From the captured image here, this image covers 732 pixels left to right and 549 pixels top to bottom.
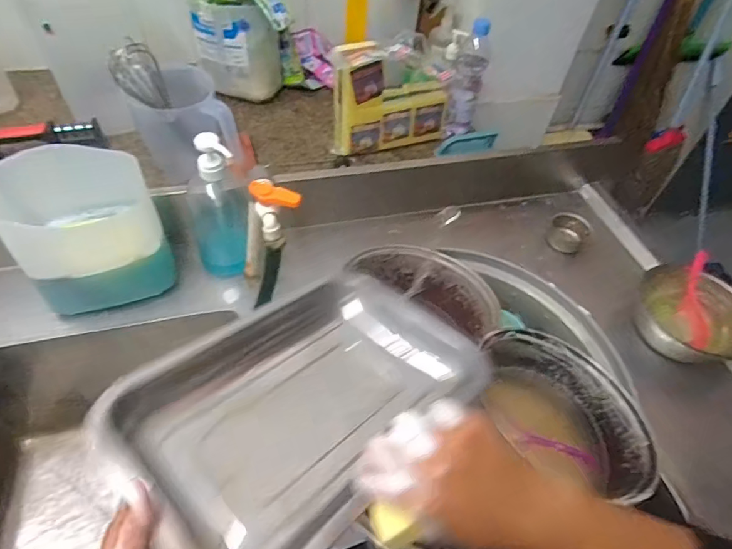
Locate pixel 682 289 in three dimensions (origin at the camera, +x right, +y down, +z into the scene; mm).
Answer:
(503, 24, 753)

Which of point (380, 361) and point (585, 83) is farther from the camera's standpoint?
point (585, 83)

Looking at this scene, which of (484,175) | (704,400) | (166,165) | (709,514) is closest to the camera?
(709,514)

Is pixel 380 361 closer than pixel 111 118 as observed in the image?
Yes

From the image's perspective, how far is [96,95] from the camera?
0.958m

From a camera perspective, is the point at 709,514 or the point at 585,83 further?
the point at 585,83

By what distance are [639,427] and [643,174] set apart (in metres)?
1.301

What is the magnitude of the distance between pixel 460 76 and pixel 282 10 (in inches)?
15.34

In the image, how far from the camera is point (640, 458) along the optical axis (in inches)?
21.65

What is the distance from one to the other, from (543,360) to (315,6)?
995mm

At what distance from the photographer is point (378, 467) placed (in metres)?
0.304

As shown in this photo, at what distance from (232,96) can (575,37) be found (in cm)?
81.7

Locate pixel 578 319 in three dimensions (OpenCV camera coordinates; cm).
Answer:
(32.8, 7.0, 72.8)

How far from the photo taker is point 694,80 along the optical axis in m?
1.389

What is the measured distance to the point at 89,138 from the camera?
906 millimetres

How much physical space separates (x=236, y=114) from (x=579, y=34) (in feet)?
2.709

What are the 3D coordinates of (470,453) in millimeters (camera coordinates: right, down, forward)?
(65, 113, 293)

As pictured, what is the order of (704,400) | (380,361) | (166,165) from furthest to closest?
(166,165) > (704,400) > (380,361)

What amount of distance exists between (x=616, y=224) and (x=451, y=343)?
631mm

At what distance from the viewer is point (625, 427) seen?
23.36 inches

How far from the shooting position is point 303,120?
1038mm

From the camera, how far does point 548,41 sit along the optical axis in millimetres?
1090

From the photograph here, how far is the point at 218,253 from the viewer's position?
0.756 m
